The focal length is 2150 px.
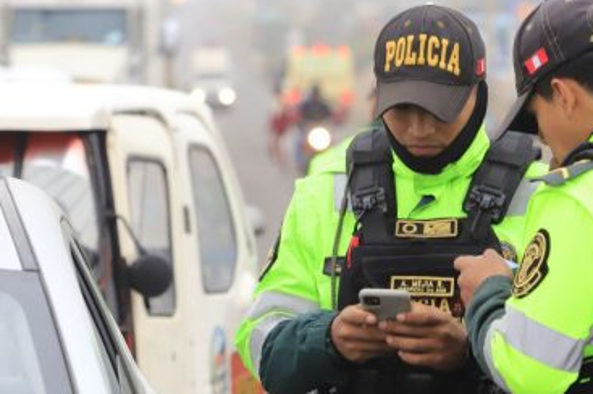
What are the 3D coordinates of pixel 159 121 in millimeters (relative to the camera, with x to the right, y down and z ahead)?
(-469, -256, 7352)

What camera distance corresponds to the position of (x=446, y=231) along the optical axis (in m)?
4.15

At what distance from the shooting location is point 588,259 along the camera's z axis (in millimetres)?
3544

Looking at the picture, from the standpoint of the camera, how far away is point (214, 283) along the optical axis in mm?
7599

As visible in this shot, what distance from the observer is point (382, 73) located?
13.8 ft

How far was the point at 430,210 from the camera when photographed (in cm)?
418

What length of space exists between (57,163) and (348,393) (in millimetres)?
2530

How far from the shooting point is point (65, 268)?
366cm

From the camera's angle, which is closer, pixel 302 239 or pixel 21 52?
pixel 302 239

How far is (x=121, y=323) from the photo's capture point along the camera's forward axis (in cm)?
650

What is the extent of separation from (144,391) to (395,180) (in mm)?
643

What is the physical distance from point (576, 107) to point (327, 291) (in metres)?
0.74

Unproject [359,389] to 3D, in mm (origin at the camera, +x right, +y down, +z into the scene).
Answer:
(121, 370, 4118)

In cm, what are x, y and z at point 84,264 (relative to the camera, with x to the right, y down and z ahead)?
(-40, 13, 402)

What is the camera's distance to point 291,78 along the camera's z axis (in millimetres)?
70553

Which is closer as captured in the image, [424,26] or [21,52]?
[424,26]

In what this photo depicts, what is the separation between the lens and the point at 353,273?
4188 mm

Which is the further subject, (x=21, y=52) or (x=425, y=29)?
(x=21, y=52)

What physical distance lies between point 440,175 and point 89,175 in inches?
98.8

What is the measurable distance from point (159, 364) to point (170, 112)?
115 centimetres

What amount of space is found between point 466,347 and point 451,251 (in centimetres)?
24
